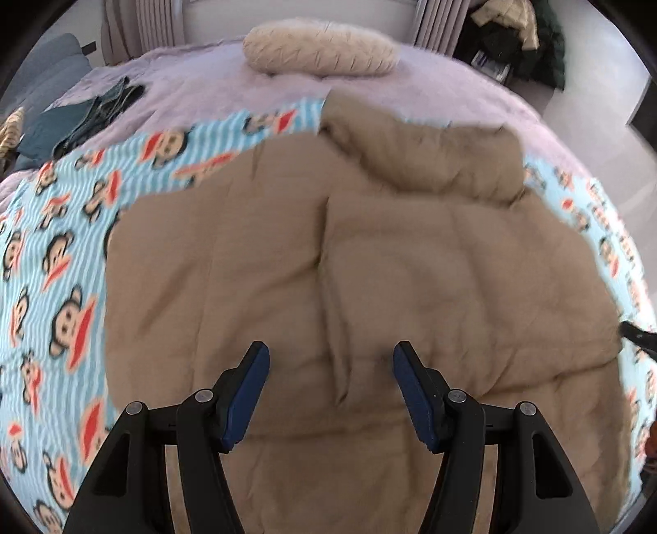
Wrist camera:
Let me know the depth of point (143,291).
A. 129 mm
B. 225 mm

A. 129 mm

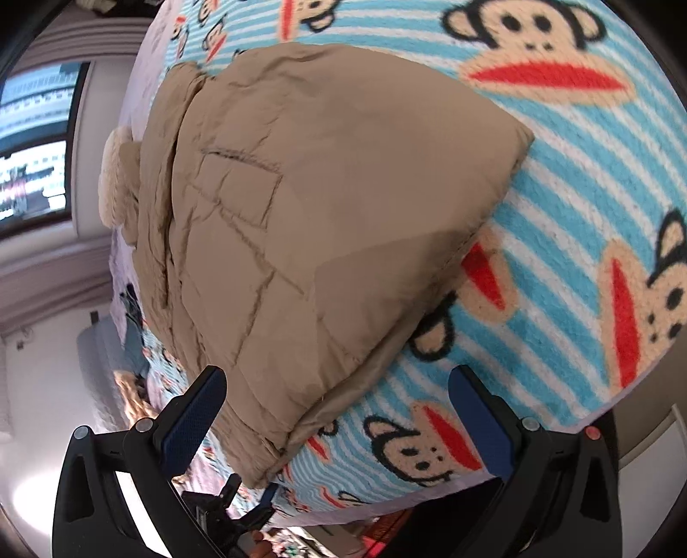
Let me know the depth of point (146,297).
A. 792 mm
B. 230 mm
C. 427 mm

C. 427 mm

